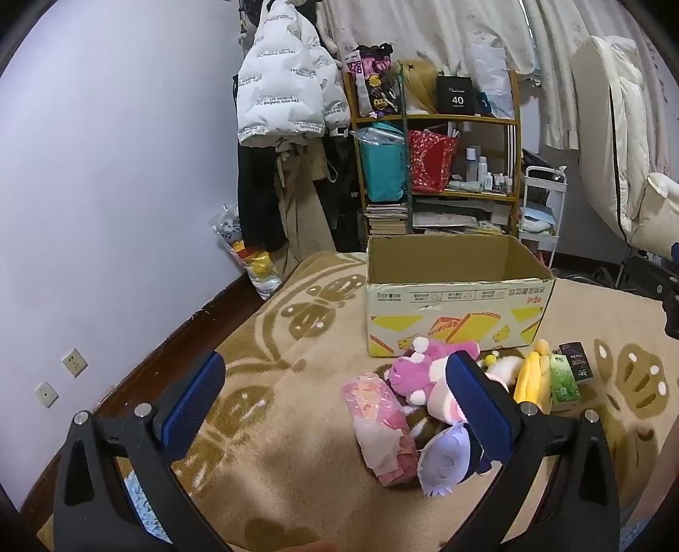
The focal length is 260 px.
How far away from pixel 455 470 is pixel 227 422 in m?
0.265

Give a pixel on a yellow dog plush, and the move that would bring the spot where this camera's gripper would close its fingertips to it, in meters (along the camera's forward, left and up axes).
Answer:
(531,378), offset (0.055, -0.188, -0.063)

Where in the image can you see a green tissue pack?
[565,382]

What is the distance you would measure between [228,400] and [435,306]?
29.2 centimetres

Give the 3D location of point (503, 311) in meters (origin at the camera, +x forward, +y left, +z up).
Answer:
(0.269, -0.204, -0.042)

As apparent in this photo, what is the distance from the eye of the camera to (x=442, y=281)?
41.4cm

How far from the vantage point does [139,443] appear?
0.045m

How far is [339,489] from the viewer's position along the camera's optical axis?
0.195 metres

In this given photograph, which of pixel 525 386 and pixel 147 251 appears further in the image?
pixel 147 251

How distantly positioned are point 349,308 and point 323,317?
0.154 feet

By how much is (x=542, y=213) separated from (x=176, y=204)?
61.76 inches

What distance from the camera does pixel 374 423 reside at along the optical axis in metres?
0.235

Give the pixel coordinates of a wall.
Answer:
(106,191)

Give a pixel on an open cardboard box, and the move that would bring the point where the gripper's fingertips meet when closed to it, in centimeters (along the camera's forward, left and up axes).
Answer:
(458, 293), offset (13.3, -13.4, 1.7)

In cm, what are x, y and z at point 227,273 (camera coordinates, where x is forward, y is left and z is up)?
(124.1, 54.6, 1.9)

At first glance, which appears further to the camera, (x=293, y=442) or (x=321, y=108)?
(x=321, y=108)

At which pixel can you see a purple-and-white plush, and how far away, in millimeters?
[446,463], 151 millimeters

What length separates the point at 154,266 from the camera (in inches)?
34.88

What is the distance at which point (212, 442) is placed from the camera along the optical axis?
246 mm

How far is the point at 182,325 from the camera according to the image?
3.411ft

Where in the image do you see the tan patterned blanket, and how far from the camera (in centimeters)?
(276, 467), 21.9 centimeters

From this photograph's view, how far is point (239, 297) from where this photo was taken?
1.302m

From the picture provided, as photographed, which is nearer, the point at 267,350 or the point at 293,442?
the point at 293,442
